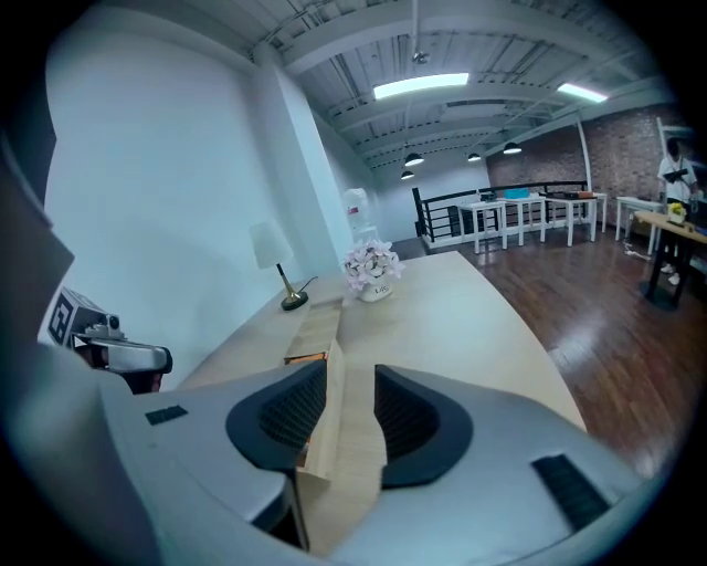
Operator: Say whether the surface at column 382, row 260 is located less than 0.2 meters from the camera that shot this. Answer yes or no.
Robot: no
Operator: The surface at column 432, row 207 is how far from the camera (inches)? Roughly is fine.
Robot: 141 inches
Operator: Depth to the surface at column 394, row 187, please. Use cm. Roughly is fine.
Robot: 474 centimeters
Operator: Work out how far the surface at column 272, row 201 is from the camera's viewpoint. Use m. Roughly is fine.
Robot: 1.02 meters
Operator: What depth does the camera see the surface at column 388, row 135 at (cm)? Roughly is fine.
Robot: 343 centimeters
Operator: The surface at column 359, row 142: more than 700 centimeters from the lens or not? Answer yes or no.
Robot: no
